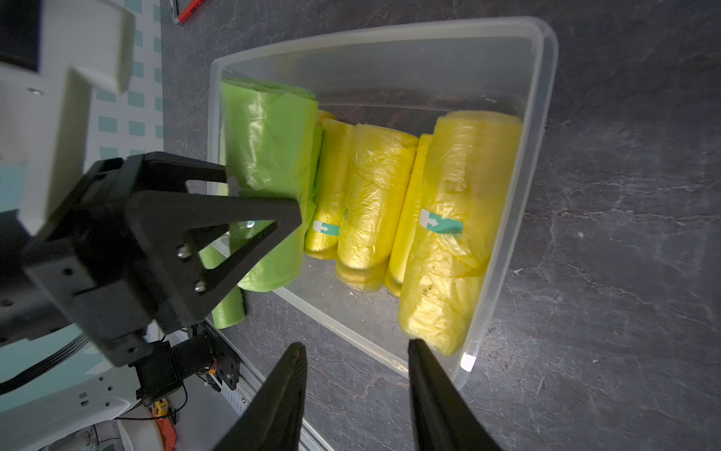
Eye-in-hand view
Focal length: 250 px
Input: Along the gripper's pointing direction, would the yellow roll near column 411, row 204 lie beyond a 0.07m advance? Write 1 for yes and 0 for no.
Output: 1
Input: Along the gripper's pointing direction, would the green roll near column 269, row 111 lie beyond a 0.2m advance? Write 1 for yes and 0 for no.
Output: 0
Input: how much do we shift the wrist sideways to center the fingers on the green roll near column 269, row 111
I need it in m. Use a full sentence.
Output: Measured sideways from the fingers, the position of the green roll near column 269, row 111 is 0.05m left.
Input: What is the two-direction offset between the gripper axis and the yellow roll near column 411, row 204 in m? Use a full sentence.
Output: Before approaching the yellow roll near column 411, row 204, the arm must first move 0.04m right and 0.01m up.
